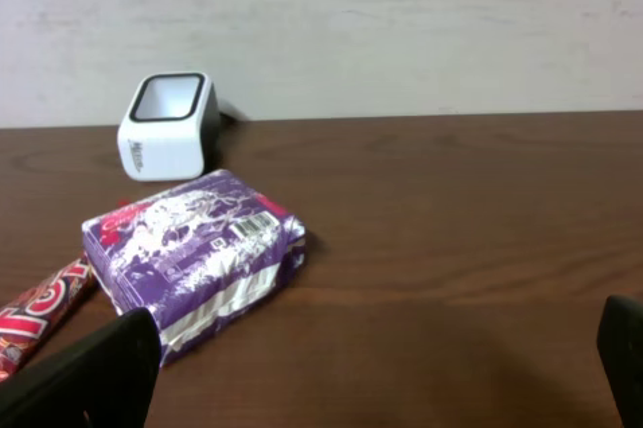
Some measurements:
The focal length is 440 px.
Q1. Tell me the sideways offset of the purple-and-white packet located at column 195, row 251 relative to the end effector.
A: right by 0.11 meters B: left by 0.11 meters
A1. B

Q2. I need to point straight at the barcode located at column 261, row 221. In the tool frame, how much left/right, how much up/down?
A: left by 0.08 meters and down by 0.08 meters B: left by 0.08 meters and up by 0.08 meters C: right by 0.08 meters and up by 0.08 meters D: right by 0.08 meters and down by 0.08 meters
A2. A

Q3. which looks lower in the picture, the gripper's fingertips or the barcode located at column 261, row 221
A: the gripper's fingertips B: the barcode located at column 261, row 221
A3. A

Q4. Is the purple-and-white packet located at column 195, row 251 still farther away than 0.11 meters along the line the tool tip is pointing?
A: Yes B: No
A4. A

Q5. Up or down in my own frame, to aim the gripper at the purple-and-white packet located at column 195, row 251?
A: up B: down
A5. B

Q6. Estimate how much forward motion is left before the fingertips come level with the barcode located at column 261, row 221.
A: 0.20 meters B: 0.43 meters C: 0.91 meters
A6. A

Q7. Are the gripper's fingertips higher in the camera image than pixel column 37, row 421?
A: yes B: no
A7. A

